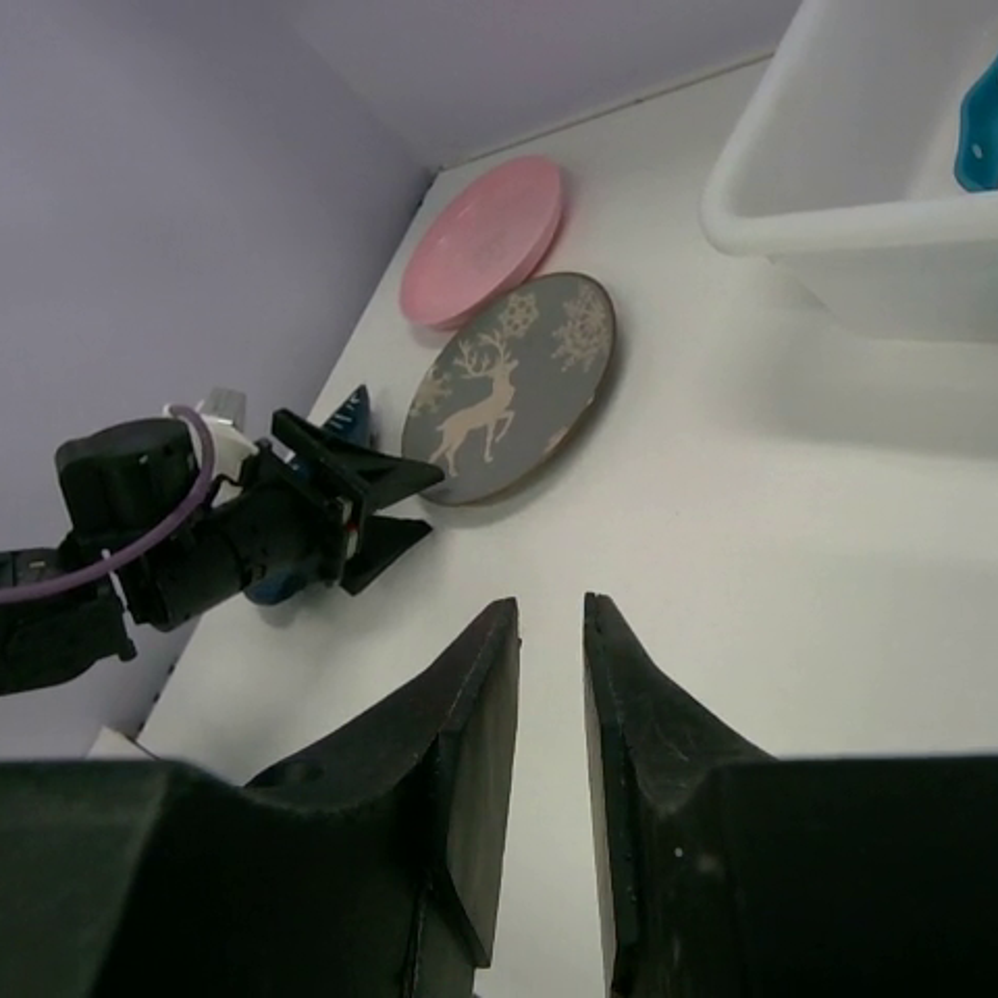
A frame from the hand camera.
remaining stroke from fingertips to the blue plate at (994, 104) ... 33.1 cm
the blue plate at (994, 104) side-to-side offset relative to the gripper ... 21.4 cm right
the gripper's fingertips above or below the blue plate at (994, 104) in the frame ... below
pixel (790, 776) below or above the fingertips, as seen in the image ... below
